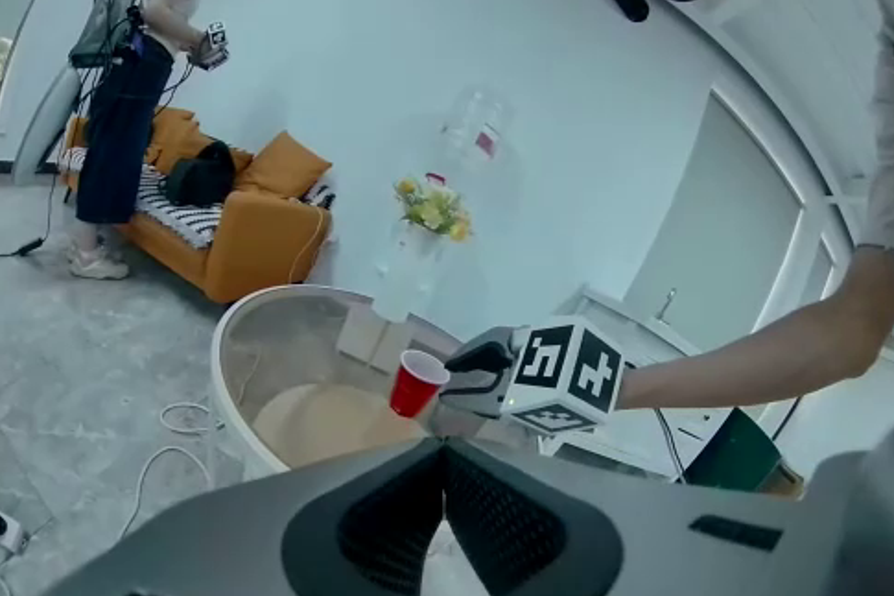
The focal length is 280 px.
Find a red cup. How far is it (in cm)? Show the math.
Position in the image: (421, 375)
Edge pixels: (412, 416), (428, 355)
Apparent size = √((428 - 412)² + (416 - 355)²) = 63 px
Actual size ≈ 8.8 cm
Distance = focal length · actual size / apparent size = 280 · 8.8 / 63 = 39.1 cm
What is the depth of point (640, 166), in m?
1.230
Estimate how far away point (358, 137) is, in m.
1.279
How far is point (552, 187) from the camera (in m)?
1.290
